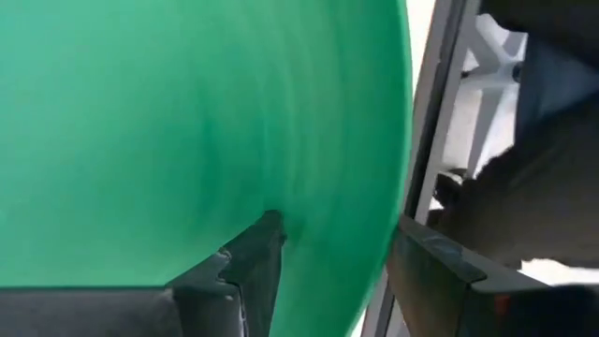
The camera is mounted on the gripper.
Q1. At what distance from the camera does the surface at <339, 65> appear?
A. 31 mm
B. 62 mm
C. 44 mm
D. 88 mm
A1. D. 88 mm

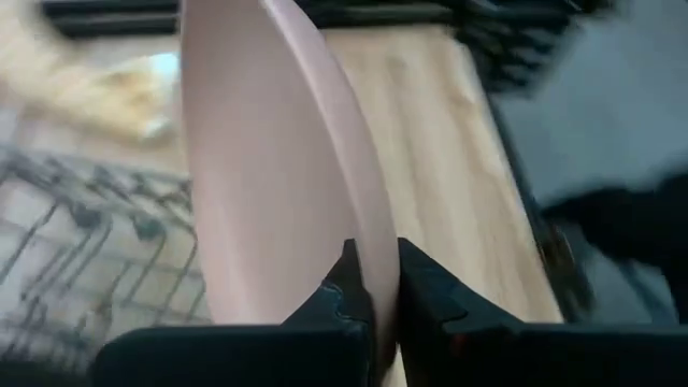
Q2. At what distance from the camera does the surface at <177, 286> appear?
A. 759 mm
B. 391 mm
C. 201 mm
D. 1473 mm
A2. B. 391 mm

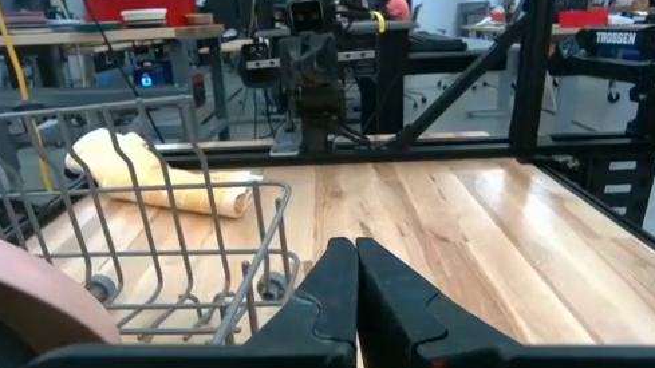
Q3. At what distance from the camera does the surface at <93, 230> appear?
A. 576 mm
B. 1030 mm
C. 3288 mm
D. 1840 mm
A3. A. 576 mm

